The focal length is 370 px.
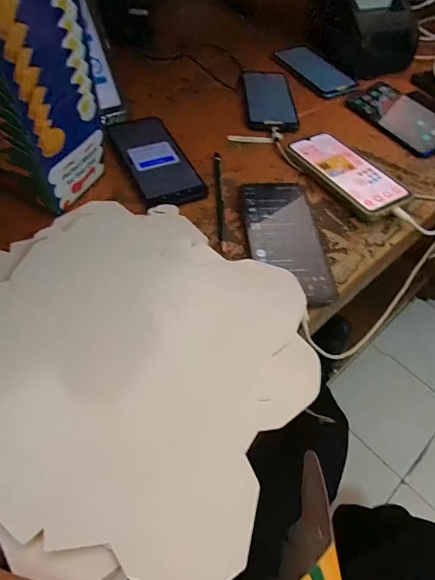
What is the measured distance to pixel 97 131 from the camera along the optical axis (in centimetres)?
40.7

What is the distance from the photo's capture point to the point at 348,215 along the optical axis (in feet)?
1.434

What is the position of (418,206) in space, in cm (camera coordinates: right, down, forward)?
(24.4, -10.1, 45.2)

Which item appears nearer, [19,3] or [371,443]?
[19,3]

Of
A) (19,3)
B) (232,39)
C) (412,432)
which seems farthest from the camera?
(412,432)

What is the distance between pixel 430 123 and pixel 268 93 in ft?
0.786

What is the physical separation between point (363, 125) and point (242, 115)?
181mm

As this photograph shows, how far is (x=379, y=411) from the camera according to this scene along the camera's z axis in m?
1.199

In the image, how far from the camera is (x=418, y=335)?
134.8cm

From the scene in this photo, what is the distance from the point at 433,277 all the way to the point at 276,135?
97.3 centimetres

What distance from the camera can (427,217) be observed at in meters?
0.441

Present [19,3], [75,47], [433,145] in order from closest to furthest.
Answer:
[19,3], [75,47], [433,145]

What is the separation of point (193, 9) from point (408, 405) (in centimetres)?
121.1

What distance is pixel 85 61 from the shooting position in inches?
13.63

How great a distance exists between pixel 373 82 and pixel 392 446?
1.011 metres

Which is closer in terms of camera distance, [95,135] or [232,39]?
[95,135]

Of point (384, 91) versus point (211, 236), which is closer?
point (211, 236)

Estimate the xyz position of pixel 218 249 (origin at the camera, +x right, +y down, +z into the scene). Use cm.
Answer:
(0.1, -4.3, 39.1)

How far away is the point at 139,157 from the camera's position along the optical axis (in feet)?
1.522

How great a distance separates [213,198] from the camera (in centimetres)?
44.0

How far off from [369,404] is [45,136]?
47.74 inches

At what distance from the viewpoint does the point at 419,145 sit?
526 mm

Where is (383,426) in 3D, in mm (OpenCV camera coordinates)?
(525, 430, 1176)
